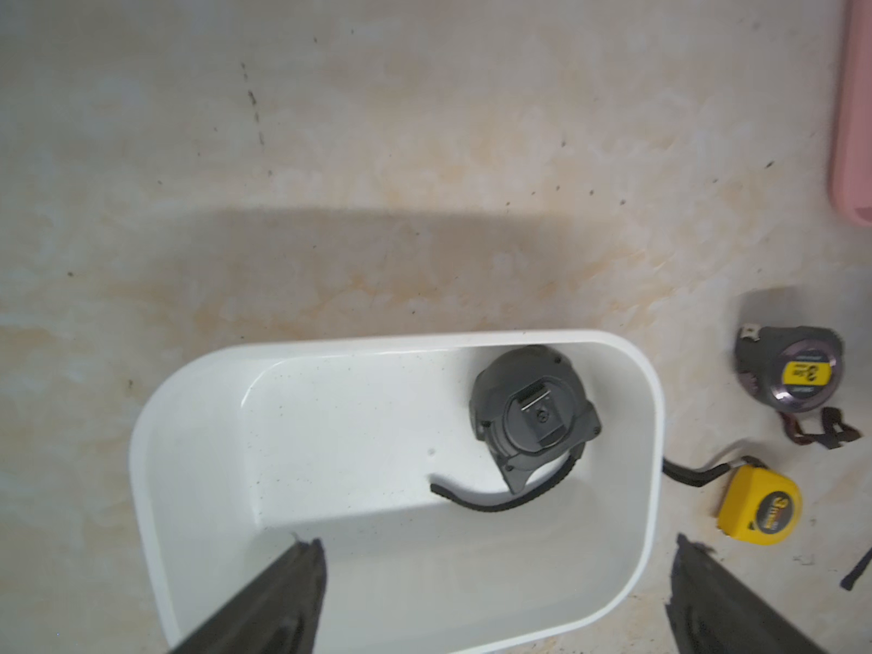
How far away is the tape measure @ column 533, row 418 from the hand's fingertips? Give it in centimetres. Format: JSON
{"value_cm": 11.5}

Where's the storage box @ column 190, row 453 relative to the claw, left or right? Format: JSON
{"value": "left"}

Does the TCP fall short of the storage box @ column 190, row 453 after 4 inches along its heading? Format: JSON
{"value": false}

